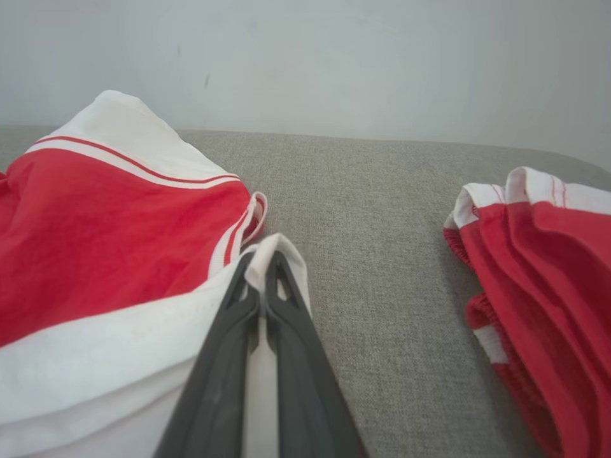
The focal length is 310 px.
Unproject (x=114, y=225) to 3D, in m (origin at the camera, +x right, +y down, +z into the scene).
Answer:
(-0.103, -0.002, 0.158)

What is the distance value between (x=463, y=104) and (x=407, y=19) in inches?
4.94

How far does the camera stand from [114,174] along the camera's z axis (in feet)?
0.575

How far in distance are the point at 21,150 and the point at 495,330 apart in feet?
1.102

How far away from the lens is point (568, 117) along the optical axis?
420 millimetres

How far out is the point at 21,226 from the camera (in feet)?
0.430

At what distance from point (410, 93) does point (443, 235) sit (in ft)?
0.932

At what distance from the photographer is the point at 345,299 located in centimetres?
14.9

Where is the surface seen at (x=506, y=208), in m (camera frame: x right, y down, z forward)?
(0.090, -0.009, 0.147)

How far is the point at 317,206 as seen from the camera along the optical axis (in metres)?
0.201

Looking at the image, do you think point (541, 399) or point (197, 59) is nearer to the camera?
point (541, 399)

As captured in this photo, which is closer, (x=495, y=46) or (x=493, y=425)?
(x=493, y=425)

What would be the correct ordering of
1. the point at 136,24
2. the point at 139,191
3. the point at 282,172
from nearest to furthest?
1. the point at 139,191
2. the point at 282,172
3. the point at 136,24

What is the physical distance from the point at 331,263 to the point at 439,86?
1.122 ft

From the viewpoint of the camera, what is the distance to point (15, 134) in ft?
0.814

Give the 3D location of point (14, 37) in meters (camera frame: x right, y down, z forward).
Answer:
(-0.379, -0.254, 0.371)

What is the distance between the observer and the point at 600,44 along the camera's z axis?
0.369m

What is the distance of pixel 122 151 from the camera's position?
0.192 metres

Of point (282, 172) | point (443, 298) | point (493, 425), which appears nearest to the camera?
point (493, 425)

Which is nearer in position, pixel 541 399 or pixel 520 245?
pixel 541 399

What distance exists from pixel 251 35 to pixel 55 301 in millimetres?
365

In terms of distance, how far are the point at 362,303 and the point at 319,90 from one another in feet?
1.113

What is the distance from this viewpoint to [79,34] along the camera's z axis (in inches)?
14.68
